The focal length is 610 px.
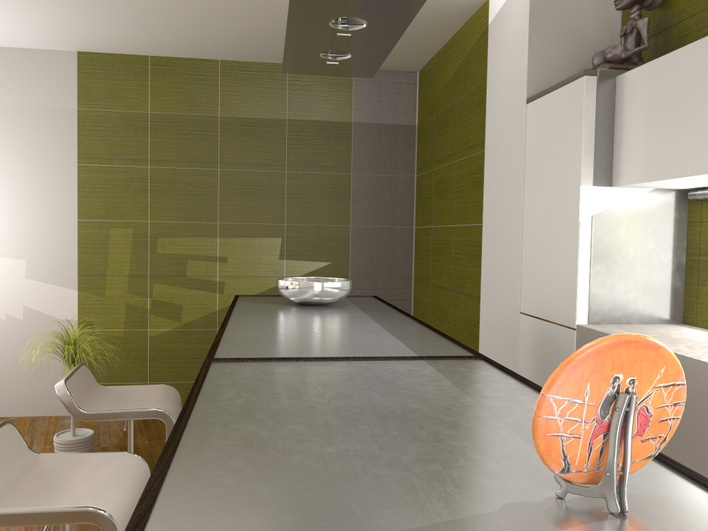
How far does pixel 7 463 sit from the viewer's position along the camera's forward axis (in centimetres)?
170

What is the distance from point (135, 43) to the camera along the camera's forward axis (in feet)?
14.3

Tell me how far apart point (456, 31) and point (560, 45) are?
1.19 meters

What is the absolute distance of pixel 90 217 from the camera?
465 cm

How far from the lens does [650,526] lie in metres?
0.62

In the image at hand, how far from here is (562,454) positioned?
0.66 m

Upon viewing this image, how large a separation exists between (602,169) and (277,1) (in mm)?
2123

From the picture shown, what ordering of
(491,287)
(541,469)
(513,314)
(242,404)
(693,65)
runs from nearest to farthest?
(541,469), (242,404), (693,65), (513,314), (491,287)

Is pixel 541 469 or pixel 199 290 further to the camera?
pixel 199 290

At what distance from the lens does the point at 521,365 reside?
2.93m

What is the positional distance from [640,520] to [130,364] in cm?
461

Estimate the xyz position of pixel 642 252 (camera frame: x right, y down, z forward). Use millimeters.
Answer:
(1157, -54, 2458)

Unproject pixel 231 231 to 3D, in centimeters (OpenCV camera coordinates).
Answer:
(-96, -26, 480)

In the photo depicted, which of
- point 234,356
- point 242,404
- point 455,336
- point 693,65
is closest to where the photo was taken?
point 242,404

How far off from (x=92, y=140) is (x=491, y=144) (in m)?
3.02

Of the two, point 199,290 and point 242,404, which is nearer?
point 242,404

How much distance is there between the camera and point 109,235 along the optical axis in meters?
4.67

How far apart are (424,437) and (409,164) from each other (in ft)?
13.9

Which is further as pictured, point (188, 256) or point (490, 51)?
point (188, 256)

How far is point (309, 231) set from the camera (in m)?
4.89

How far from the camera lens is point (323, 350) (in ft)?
5.06

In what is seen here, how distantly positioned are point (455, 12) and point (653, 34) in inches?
49.9

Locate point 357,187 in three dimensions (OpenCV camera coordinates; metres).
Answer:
(0.03, -0.63, 4.93)
